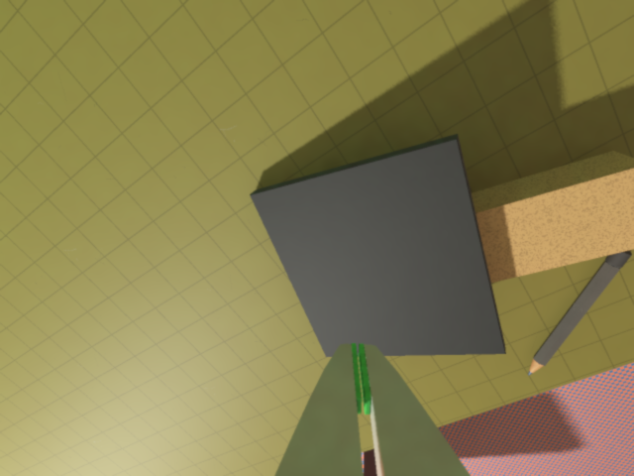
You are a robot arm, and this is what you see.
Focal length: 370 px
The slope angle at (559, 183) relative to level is 89 deg.
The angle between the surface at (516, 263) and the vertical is 90 deg.
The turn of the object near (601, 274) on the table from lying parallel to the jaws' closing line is 74 deg.
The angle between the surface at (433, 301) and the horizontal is 14 deg.
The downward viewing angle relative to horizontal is 63 deg.
